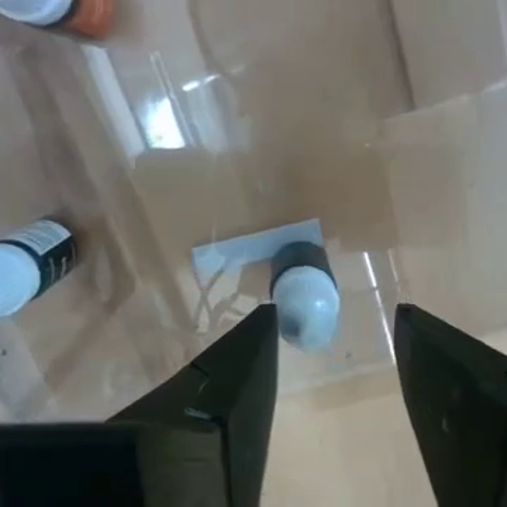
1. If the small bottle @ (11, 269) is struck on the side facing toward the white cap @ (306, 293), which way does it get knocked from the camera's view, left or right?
Left.
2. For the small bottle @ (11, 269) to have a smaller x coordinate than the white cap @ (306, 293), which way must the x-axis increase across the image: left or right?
Right.
